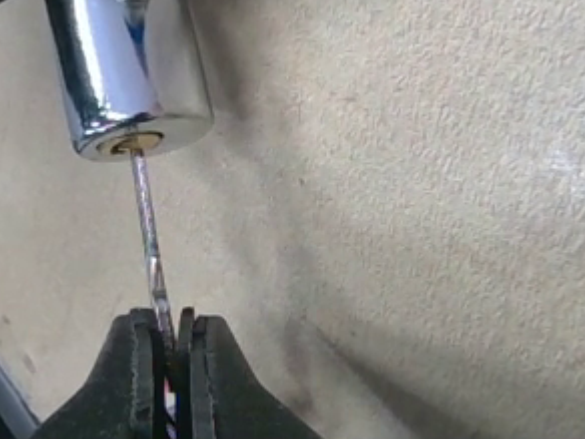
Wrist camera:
> In this photo, does the spot at 227,359 lie less than 0.06 m from the point the shot was taken from? Format: JSON
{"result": false}
> Checking: how far is the spot at 361,351 from my camera right now? [metres] Format: JSON
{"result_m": 0.148}
> Estimate the distance from the camera to the spot at 231,415. [metres] Format: JSON
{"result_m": 0.096}
> Depth reading at the spot at 507,245? [metres] Format: JSON
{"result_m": 0.120}
> Estimate the distance from the camera to the spot at 537,317. [metres] Format: JSON
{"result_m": 0.119}
> Estimate the camera's range to the spot at 459,271. [metres] Format: JSON
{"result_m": 0.128}
> What distance is the spot at 119,341 from the camera at? [metres] Format: JSON
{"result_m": 0.125}
